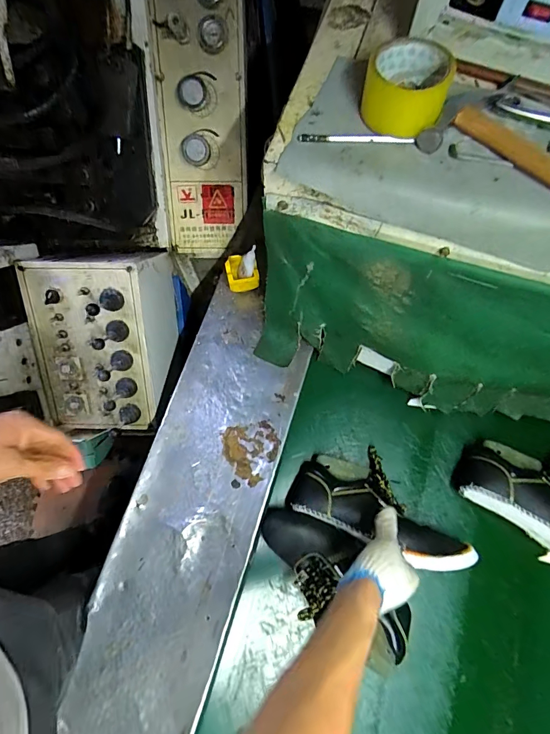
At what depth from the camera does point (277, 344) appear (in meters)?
0.706

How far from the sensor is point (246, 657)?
1.976ft

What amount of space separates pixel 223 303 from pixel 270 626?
583 millimetres

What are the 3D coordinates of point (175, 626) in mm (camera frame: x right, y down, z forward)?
(-156, 405, 586)

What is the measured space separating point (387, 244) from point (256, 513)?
0.462 meters

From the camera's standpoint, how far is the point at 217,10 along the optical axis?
0.699 metres

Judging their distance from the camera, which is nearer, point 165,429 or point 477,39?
point 477,39

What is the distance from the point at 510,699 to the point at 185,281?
104.3cm

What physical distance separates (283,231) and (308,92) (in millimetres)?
161

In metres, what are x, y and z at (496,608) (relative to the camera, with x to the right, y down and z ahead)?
(0.372, 0.406, 0.630)

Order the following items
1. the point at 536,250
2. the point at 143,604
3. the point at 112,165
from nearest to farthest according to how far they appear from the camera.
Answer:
the point at 536,250 < the point at 143,604 < the point at 112,165

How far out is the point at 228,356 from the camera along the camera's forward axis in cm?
72.7

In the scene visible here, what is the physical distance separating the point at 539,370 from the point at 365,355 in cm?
26.9

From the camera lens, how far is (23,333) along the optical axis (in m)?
0.737

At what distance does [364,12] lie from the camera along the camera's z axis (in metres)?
0.502

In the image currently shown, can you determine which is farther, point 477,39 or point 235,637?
point 235,637

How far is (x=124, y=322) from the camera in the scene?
71.0 cm

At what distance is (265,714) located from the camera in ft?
1.099

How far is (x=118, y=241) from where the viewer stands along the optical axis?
85.1 cm

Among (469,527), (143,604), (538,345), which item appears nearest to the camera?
(538,345)

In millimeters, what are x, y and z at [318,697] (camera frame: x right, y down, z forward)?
(38, 295, 335)

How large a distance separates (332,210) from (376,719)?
2.447ft

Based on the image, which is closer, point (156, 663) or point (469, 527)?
point (156, 663)
